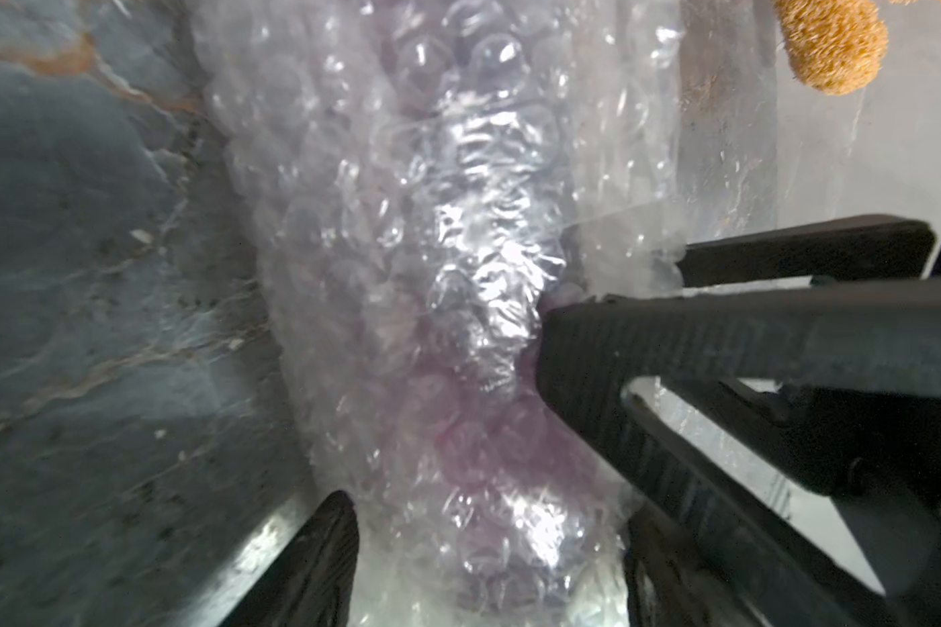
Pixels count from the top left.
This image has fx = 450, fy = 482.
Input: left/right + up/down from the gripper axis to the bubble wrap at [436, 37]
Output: Shift 0.7 centimeters to the left and 8.6 centimeters up.
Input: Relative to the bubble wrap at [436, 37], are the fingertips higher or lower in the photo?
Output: The fingertips are lower in the photo.
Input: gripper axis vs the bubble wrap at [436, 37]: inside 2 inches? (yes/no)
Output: No.
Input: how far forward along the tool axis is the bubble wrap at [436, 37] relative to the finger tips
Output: Around 1.0 centimeters to go.
